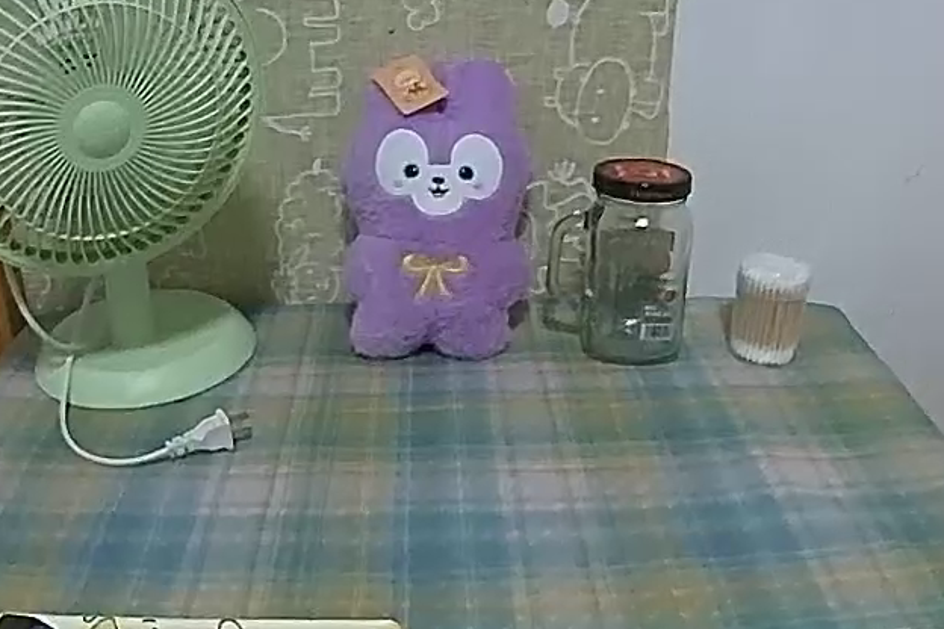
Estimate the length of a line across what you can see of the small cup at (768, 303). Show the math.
Actual span: about 8.4 cm
Opposite edges: (757, 363), (778, 255)
Apparent span = sqrt((778 - 757)^2 + (363 - 255)^2) = 110 px
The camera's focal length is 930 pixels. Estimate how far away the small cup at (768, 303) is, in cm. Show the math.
Depth = focal length * actual span / apparent span = 930 * 8.4 / 110 = 71.0 cm
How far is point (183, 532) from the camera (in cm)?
50.8
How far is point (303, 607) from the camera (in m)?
0.455
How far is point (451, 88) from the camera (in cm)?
68.3
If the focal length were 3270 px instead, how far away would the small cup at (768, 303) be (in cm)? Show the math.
Depth = focal length * actual span / apparent span = 3270 * 8.4 / 110 = 249.7 cm
